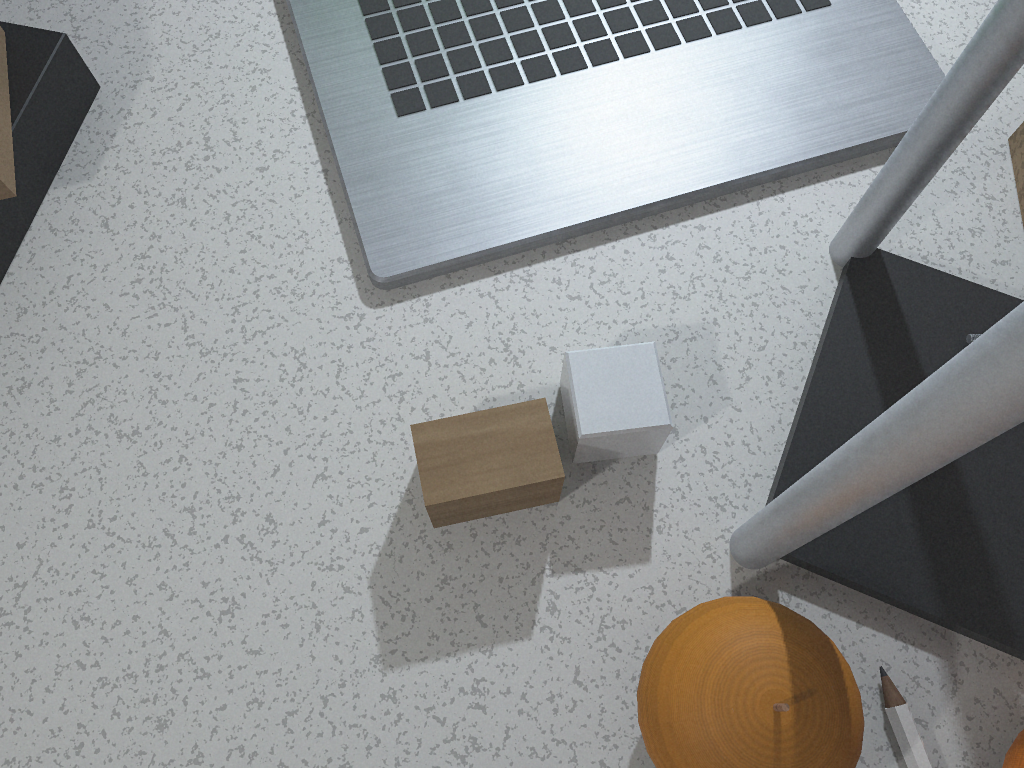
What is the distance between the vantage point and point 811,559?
0.370 metres

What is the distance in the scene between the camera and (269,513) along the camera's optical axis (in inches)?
15.25

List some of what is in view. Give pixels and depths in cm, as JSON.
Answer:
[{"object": "cube", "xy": [614, 402], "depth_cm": 36.4}]

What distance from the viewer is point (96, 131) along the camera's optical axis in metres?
0.466

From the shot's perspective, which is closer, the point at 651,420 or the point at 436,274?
the point at 651,420

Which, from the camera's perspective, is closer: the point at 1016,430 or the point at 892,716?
the point at 892,716

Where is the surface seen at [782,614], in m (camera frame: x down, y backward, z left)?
(0.086, -0.311, -0.101)

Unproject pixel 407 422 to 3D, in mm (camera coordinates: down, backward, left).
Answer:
(19, -404, 51)

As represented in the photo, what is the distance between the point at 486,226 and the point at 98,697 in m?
0.282

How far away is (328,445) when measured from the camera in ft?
1.311

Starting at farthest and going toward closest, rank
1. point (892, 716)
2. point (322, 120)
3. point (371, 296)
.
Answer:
point (322, 120) → point (371, 296) → point (892, 716)

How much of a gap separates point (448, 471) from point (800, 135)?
0.273 metres

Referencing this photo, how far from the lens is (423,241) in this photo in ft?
1.403

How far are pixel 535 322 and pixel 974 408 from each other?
0.257m

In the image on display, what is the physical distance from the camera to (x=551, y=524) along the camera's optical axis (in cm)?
38.6

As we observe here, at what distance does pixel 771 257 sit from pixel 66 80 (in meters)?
0.389

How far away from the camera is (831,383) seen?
401 millimetres

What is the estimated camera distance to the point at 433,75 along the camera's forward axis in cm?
46.6
